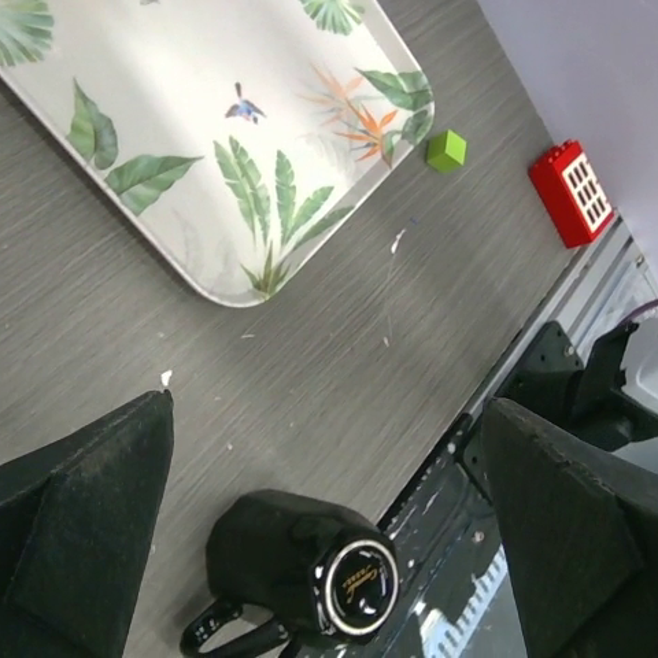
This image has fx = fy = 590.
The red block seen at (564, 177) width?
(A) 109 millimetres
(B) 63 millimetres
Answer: B
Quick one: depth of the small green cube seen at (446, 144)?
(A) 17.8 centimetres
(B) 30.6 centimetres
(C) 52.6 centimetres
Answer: C
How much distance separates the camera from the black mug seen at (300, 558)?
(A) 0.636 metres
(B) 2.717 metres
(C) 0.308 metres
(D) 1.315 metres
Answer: C
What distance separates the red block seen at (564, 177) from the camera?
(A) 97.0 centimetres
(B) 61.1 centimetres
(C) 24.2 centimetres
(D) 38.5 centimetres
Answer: B
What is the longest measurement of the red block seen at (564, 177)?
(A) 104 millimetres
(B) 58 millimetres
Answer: A
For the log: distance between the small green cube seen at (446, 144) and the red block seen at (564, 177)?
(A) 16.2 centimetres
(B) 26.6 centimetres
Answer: A
